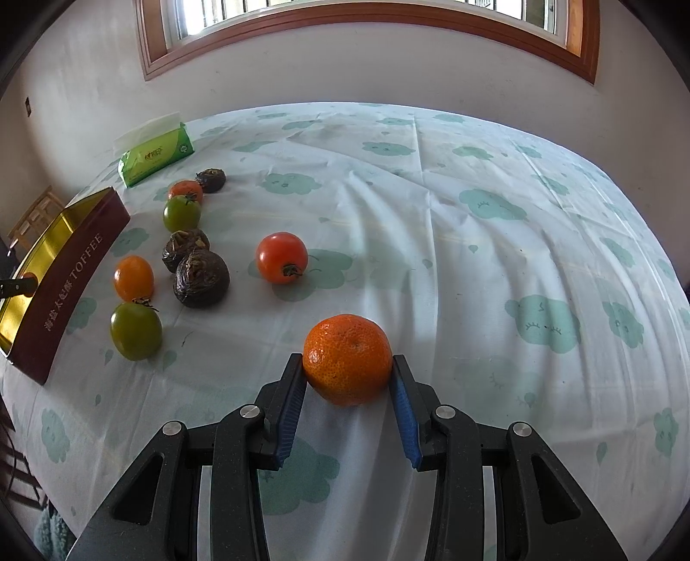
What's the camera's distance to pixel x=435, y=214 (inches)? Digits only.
7.9
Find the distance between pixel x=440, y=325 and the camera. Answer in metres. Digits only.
0.143
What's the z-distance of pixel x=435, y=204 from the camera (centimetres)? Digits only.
21.0
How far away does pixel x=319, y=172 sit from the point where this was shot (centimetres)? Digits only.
25.2
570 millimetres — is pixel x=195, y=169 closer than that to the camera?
Yes.
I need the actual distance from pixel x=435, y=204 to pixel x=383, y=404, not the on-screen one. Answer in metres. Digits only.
0.169
